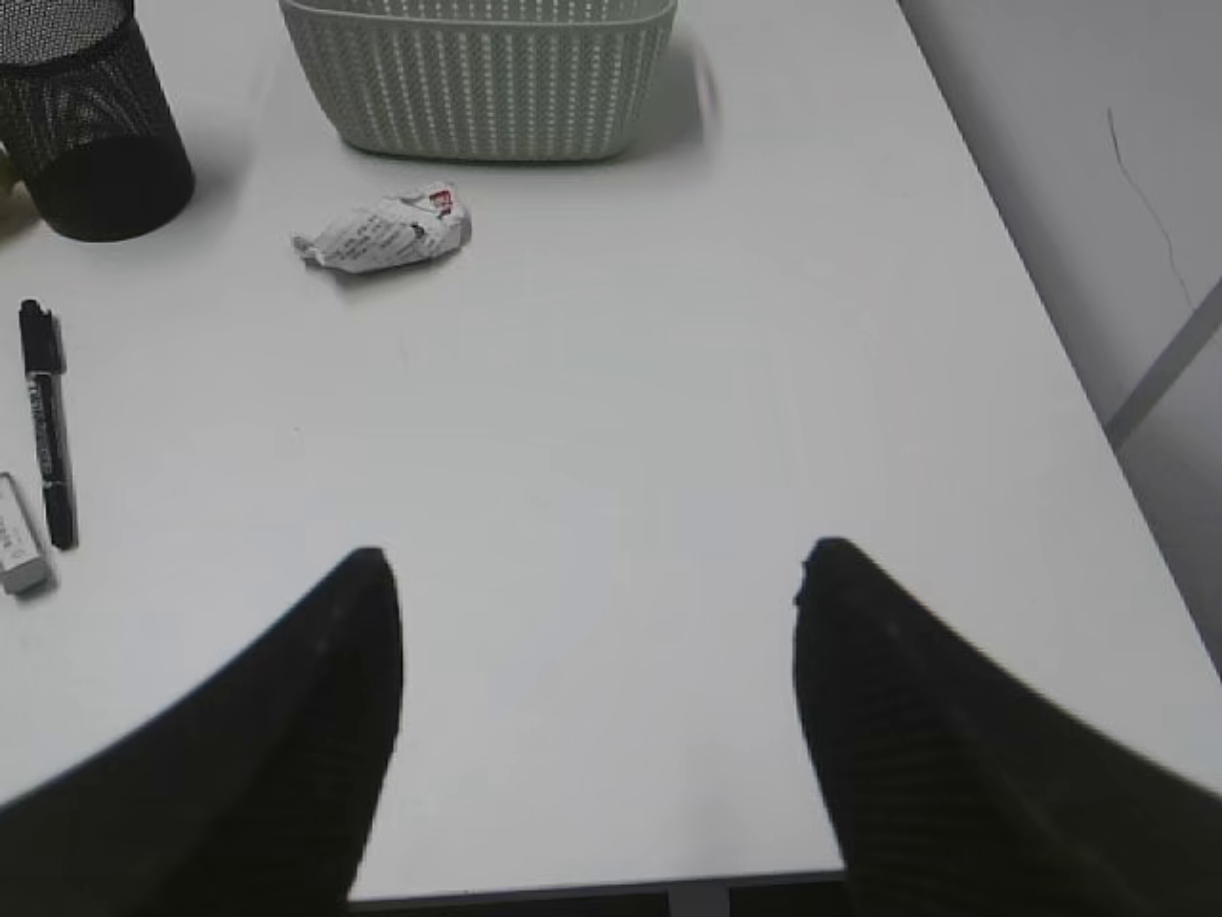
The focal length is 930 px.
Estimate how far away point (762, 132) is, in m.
0.542
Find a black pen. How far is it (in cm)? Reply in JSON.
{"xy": [41, 342], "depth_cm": 41.7}
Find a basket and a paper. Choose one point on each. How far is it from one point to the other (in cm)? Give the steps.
Basket: pixel (510, 81), depth ≈ 46.5 cm
Paper: pixel (422, 224), depth ≈ 45.7 cm
Difference in the image plane ≈ 8.4 cm
Depth difference = 46.5 - 45.7 = 0.8 cm
Straight-line distance = √(difference in the image plane² + depth difference²) = √(8.4² + 0.8²) = 8.4 cm
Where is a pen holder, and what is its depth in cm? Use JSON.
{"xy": [90, 138], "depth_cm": 43.1}
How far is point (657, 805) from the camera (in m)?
0.315
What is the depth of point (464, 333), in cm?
43.8
